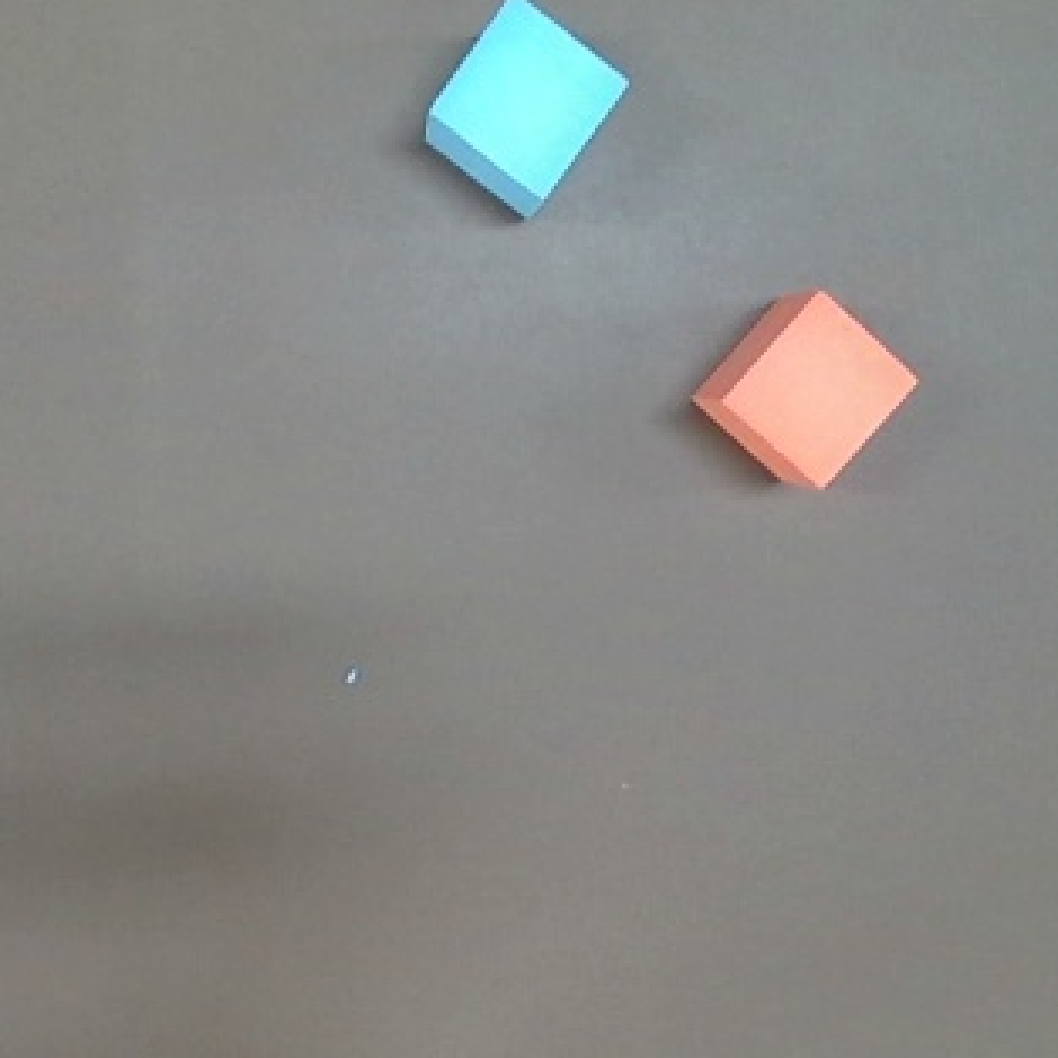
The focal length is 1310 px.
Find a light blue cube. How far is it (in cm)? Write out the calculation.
Pixel: (529, 96)
Opposite edges: (464, 64), (578, 147)
Span in the image = √((578 - 464)² + (147 - 64)²) = 141 px
Real span ≈ 5.8 cm
Distance = focal length × real span / span in the image = 1310 × 5.8 / 141 = 53.9 cm
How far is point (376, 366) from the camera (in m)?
0.62
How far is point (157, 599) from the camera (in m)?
0.64
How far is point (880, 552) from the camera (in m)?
0.63
